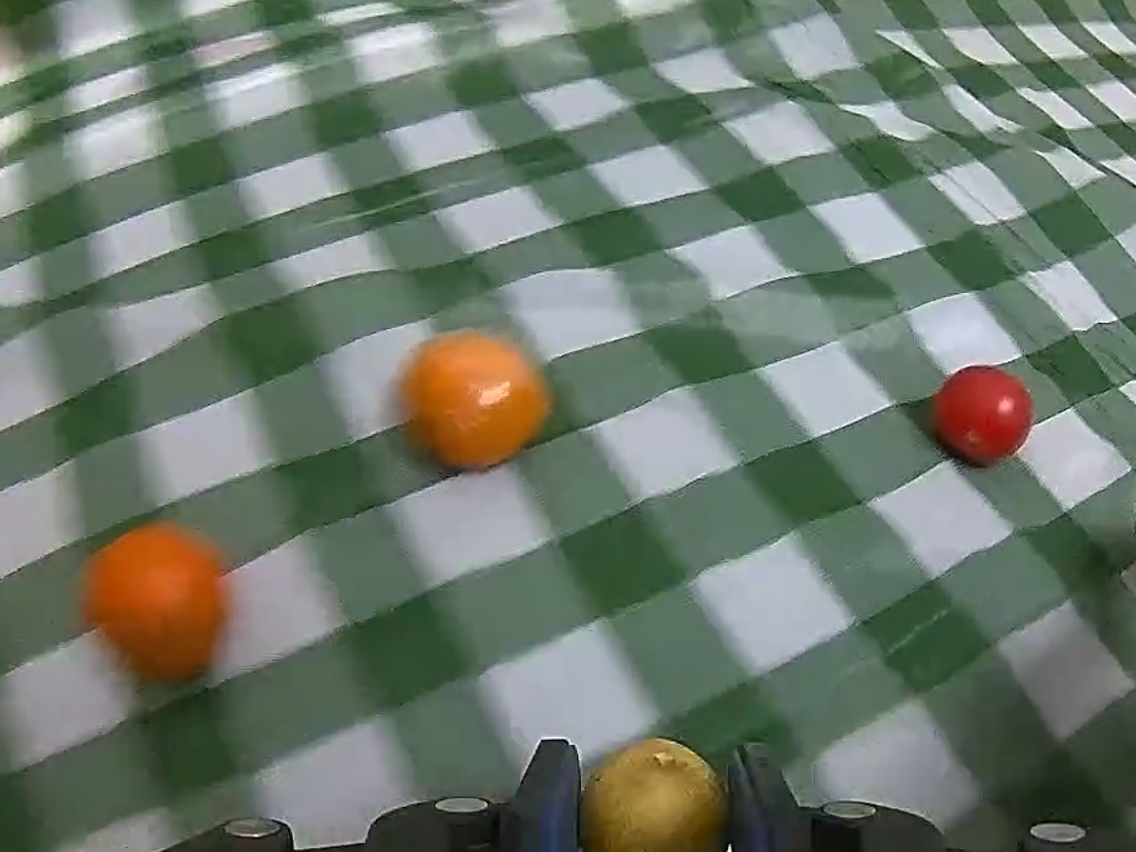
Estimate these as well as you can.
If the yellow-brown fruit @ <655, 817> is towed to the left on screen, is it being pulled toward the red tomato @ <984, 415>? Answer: no
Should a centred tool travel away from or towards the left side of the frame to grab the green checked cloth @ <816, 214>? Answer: away from
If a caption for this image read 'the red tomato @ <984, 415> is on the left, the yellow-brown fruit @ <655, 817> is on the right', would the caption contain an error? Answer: yes
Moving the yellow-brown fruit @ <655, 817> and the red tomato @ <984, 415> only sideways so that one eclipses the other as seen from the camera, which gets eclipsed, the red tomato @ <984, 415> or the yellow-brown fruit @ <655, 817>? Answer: the red tomato
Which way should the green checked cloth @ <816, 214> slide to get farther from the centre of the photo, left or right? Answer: right
